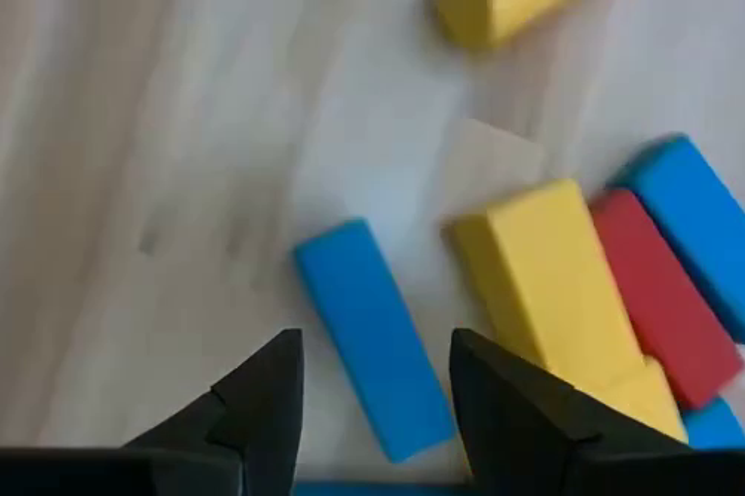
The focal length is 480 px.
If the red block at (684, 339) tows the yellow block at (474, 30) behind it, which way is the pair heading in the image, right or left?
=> Right.
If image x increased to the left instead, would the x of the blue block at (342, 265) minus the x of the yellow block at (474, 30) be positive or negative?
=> Positive.
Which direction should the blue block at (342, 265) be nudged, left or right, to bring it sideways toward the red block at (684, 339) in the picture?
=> Right.
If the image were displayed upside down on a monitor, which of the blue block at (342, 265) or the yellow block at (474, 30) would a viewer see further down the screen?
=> The yellow block.
